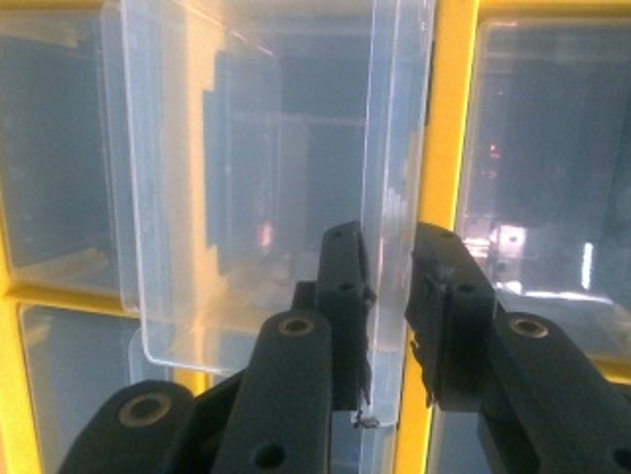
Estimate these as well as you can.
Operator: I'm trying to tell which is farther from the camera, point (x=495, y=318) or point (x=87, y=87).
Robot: Point (x=87, y=87).
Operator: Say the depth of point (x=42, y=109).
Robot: About 18.0 centimetres.
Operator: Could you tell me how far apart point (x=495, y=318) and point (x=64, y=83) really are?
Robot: About 18.3 centimetres.
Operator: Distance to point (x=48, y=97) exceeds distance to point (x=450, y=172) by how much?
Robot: About 3.9 centimetres.
